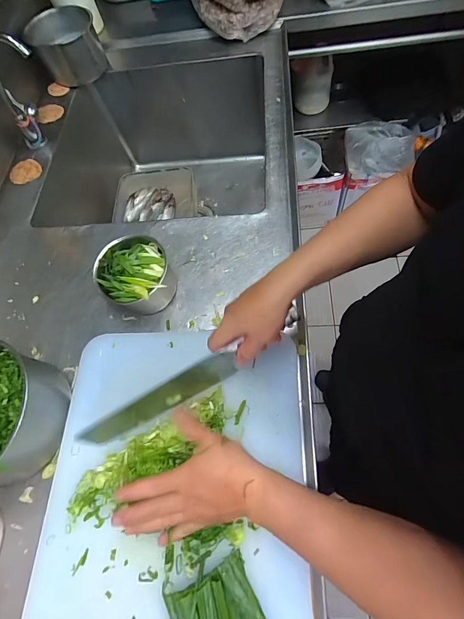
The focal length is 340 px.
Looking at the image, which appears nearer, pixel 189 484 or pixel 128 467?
pixel 189 484

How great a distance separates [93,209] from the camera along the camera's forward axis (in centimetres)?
111.4

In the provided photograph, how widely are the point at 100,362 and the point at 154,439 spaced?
16.0 centimetres

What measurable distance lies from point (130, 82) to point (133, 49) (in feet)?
0.373

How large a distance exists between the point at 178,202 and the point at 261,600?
3.089 feet

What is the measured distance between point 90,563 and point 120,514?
101mm

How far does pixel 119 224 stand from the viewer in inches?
26.83

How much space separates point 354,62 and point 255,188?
740mm

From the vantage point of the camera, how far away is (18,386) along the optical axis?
51.7cm

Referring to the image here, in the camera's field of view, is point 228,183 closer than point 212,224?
No

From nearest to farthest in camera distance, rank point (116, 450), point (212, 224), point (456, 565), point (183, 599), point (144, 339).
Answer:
point (456, 565) < point (183, 599) < point (116, 450) < point (144, 339) < point (212, 224)

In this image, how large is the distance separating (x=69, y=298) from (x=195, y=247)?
25.6 centimetres

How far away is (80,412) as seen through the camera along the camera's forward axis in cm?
52.2

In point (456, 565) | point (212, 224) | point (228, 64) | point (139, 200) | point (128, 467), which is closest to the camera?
point (456, 565)

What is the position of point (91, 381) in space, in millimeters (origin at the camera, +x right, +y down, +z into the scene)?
(-216, 107, 541)

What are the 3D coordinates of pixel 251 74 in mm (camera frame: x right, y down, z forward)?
(55, -657, 869)

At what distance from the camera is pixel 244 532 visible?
0.447m

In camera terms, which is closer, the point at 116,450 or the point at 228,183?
the point at 116,450

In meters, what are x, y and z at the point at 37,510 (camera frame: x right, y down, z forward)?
(-0.275, 0.280, 0.520)

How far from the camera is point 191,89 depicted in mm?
902

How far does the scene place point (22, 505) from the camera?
1.727 ft

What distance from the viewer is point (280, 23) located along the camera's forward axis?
31.80 inches

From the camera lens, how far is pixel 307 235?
1508 mm
